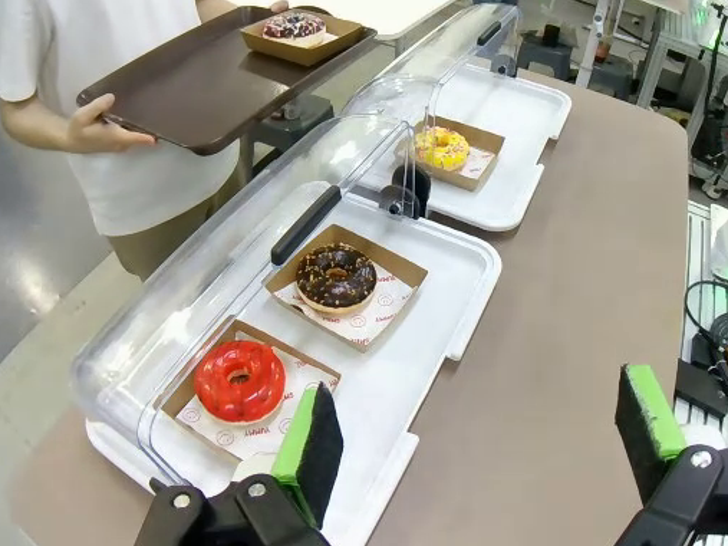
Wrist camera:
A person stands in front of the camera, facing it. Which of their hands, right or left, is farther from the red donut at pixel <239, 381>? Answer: left
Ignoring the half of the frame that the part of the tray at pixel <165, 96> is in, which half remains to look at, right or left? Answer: right
